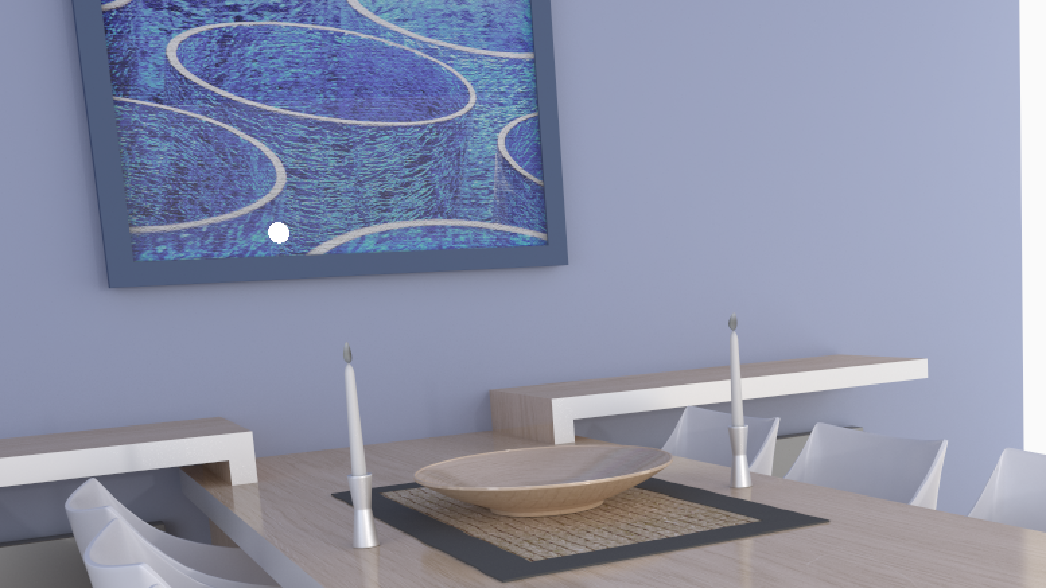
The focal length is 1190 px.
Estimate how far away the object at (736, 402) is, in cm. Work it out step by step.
Opposite edges: (730, 316), (740, 489)
Real size ≈ 34.5 cm
Apparent size = √((740 − 730)² + (489 − 316)²) = 173 px
Depth = focal length × real size / apparent size = 1190 × 34.5 / 173 = 237.3 cm
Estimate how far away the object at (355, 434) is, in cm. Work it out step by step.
Opposite edges: (348, 345), (365, 548)
Real size ≈ 34.4 cm
Apparent size = √((365 − 348)² + (548 − 345)²) = 204 px
Depth = focal length × real size / apparent size = 1190 × 34.4 / 204 = 200.7 cm
